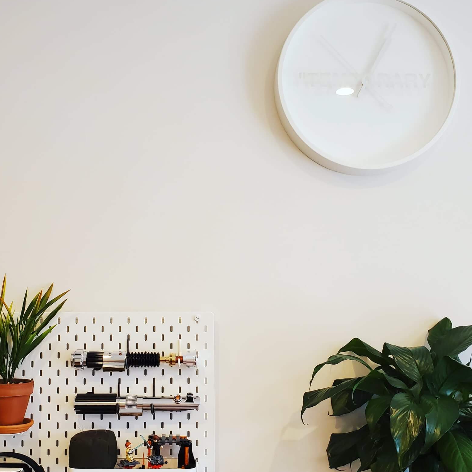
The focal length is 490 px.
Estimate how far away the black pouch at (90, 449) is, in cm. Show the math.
Endpoints: (68, 450), (118, 450)
Real size: about 11.3 cm
Size in the image = 118 - 68 = 50 px
Depth = focal length * real size / size in the image = 490 * 11.3 / 50 = 110.7 cm
